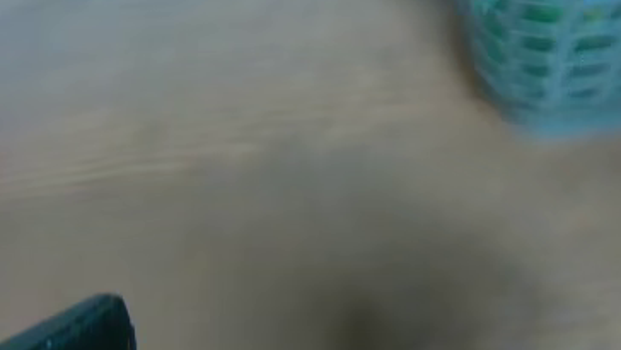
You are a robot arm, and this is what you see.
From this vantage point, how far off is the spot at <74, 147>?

Estimated at 0.45 m.

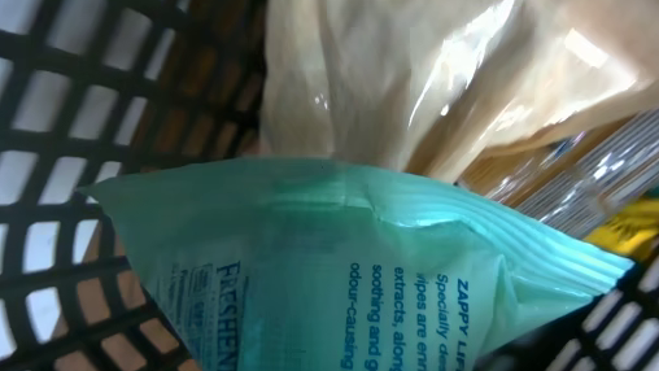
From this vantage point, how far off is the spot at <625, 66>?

Estimated at 0.16 m.

